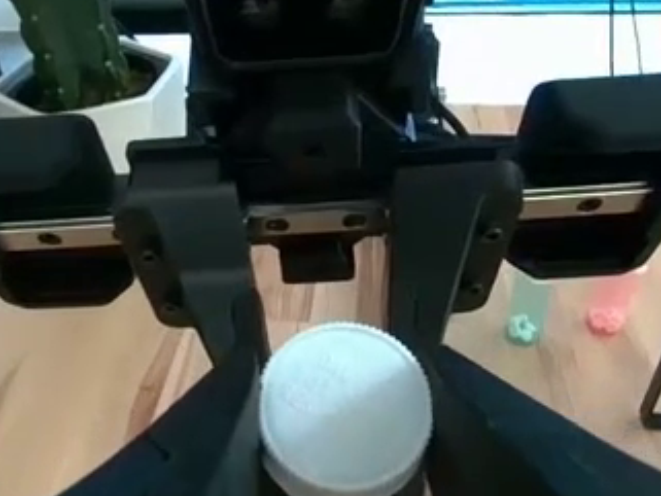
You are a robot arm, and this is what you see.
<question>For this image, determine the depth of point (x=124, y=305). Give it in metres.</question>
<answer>0.485 metres.</answer>
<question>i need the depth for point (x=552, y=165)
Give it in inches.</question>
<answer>6.5 inches.</answer>
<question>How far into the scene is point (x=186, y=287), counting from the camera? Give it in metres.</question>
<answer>Somewhere near 0.149 metres.</answer>
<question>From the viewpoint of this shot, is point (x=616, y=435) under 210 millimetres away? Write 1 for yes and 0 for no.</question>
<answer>0</answer>
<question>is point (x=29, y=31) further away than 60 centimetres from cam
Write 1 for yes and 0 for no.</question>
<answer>0</answer>
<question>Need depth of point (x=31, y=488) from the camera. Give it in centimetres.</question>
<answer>35.8 centimetres.</answer>
